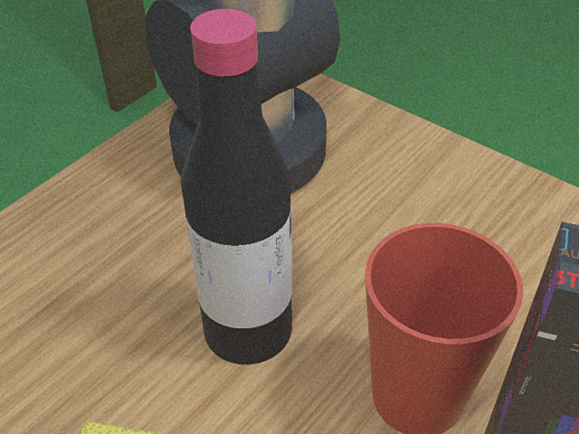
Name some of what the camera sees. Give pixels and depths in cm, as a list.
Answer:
- cup (435, 302): 44.6 cm

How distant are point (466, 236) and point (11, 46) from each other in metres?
2.349

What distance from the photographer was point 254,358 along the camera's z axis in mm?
478

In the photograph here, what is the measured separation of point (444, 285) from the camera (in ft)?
1.427

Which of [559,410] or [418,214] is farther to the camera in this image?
[418,214]

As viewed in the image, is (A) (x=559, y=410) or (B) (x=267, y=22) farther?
(B) (x=267, y=22)

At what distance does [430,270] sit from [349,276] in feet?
0.363

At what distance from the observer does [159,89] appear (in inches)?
89.41

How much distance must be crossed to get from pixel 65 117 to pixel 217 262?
74.66 inches

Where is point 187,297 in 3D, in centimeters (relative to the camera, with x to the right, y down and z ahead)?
(-7.2, 5.6, 52.1)

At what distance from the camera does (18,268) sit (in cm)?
54.1

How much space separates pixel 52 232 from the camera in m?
0.566

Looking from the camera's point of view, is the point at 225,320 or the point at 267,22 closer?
the point at 225,320

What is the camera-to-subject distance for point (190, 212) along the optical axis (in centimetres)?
39.9

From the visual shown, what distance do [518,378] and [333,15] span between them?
0.304m

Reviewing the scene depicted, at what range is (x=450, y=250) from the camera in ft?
1.370

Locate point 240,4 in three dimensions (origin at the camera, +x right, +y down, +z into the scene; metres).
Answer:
(-0.032, -0.139, 0.484)

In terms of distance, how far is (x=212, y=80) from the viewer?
343 millimetres
